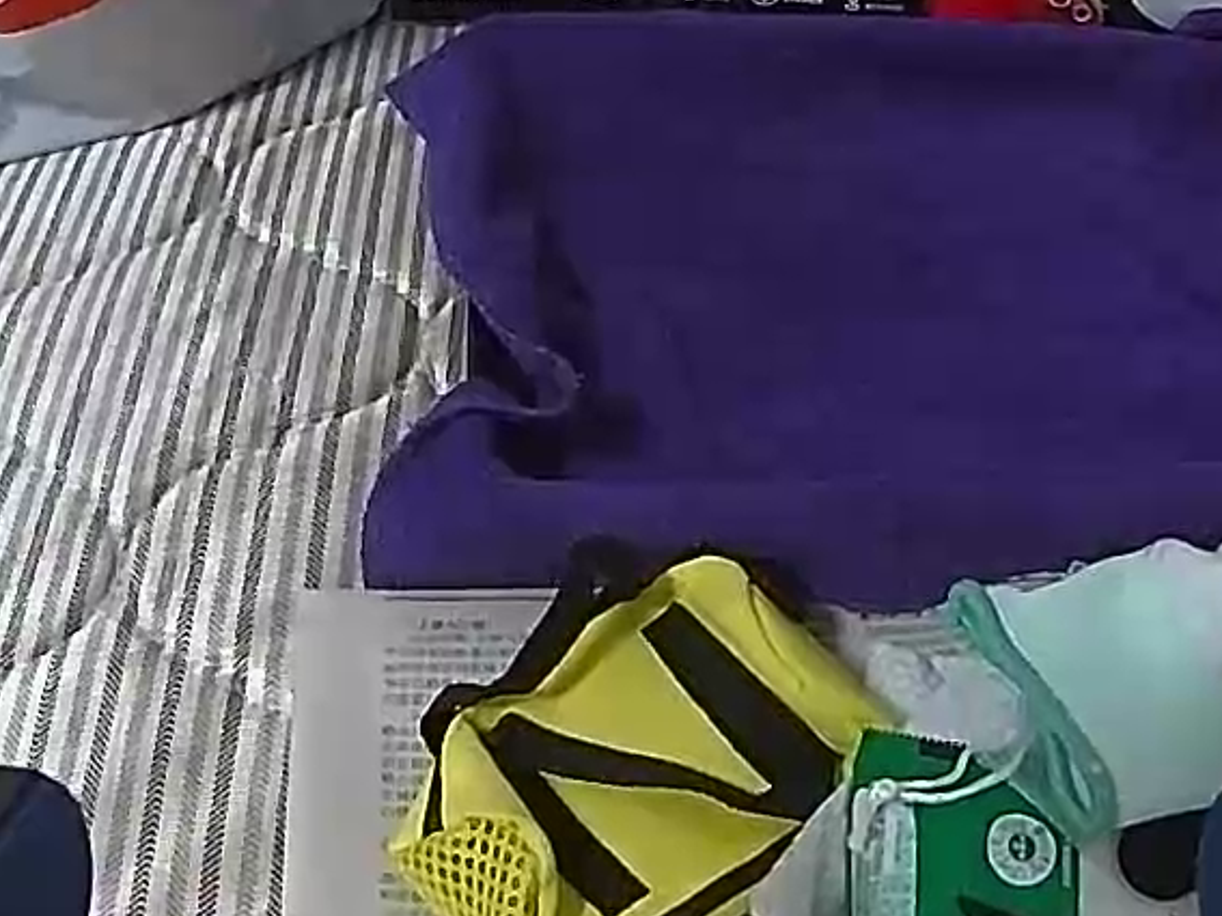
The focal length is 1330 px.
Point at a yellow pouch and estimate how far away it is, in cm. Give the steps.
Location: (602, 807)
Edge pixels: (504, 670), (749, 898)
Apparent size = sqrt((749 - 504)^2 + (898 - 670)^2) = 335 px
Actual size: about 7.1 cm
Distance = focal length * actual size / apparent size = 1330 * 7.1 / 335 = 28.2 cm
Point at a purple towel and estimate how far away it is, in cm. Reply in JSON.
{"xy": [889, 311], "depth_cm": 38.9}
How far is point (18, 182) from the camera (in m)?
0.420
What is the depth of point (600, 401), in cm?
35.2
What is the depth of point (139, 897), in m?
0.258
